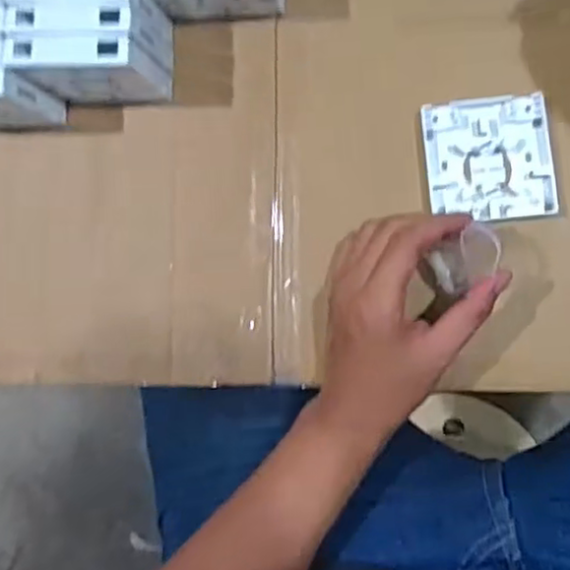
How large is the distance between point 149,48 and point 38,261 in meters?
0.206

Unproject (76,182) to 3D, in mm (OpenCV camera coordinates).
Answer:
(-173, -87, 560)

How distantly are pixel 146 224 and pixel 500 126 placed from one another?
278 mm

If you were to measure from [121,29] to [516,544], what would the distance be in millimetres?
407

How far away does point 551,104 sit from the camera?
45.0cm

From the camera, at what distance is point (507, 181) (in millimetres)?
452

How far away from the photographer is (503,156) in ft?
1.491

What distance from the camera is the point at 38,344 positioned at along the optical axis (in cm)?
54.4

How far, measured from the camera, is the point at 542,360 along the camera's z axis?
0.453 meters

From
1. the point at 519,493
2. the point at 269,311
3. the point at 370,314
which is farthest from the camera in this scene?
the point at 269,311

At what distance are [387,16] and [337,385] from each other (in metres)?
0.271

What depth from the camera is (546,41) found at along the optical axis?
450mm

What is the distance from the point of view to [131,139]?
51.3cm

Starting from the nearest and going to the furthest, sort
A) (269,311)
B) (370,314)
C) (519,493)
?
(370,314) → (519,493) → (269,311)

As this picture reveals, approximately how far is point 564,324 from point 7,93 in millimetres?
410

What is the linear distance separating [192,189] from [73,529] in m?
1.013

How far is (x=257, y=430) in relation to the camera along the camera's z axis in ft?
1.630

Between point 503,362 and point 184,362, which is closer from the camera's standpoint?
point 503,362

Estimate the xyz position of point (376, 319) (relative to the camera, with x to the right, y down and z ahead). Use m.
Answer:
(0.055, 0.019, 0.394)

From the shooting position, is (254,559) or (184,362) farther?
(184,362)

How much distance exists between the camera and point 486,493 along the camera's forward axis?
0.449m

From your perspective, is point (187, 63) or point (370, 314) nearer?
point (370, 314)

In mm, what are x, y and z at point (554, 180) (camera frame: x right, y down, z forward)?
(188, -73, 443)
